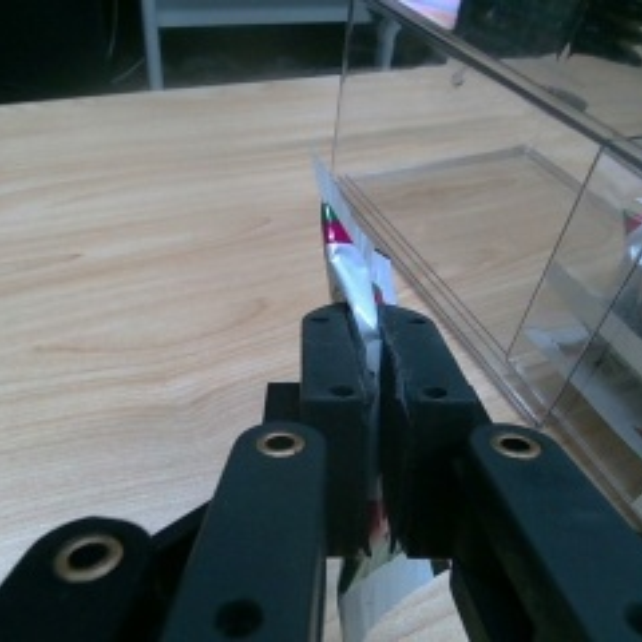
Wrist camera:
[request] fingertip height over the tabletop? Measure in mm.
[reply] 98 mm
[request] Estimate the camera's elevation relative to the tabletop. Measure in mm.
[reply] 182 mm
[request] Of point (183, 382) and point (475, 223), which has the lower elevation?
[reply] point (183, 382)
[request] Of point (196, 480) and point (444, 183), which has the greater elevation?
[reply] point (444, 183)
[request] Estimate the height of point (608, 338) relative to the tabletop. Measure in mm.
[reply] 55 mm
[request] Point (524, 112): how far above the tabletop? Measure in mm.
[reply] 103 mm
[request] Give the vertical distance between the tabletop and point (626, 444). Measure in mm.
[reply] 23 mm
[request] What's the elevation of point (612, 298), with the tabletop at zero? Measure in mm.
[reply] 70 mm
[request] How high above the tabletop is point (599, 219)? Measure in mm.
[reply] 89 mm
